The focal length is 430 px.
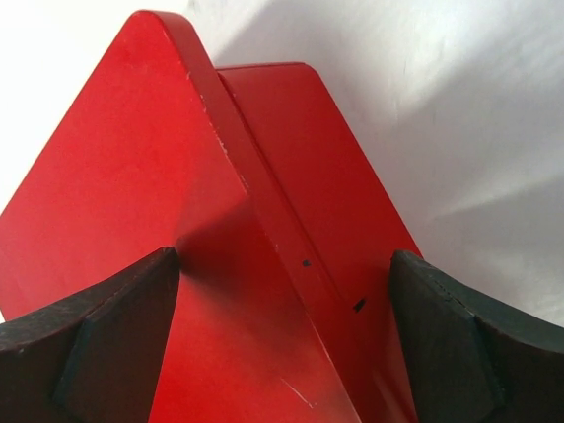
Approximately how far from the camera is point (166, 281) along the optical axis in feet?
0.435

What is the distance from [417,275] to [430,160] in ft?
0.178

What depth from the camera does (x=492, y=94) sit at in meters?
0.136

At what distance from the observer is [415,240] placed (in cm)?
16.8

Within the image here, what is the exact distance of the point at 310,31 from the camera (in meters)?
0.167

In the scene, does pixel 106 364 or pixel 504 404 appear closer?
pixel 504 404

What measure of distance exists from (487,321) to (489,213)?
3.06 inches

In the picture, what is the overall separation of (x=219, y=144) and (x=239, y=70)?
0.117 feet

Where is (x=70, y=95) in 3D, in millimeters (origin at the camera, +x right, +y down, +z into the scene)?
(-136, -75, 276)

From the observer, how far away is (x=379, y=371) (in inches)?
4.79

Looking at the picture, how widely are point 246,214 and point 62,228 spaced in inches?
4.35

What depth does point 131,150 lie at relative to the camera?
143 millimetres

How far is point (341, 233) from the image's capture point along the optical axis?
0.139 m

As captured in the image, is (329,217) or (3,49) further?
(3,49)

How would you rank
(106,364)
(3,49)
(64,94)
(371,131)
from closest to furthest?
(106,364), (371,131), (64,94), (3,49)

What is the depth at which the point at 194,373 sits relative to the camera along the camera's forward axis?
0.514 ft

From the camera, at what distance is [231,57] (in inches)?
7.60

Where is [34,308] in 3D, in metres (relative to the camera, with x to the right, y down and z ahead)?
(-0.131, 0.051, 0.229)

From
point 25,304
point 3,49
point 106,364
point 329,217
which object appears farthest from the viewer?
point 3,49

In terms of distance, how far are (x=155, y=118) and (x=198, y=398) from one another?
4.04 inches

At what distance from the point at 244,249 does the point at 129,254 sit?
60mm

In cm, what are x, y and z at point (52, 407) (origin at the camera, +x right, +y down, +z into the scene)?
(-3.8, 3.2, 7.1)

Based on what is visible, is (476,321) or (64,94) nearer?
(476,321)
